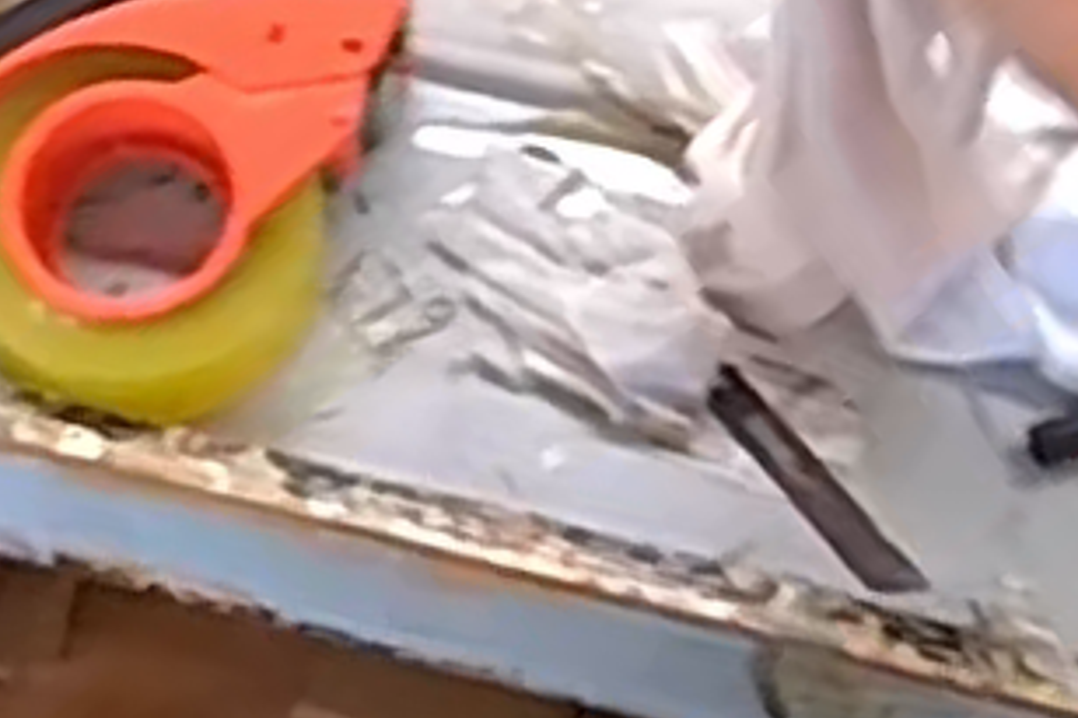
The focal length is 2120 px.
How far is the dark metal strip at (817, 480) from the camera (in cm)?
68.3
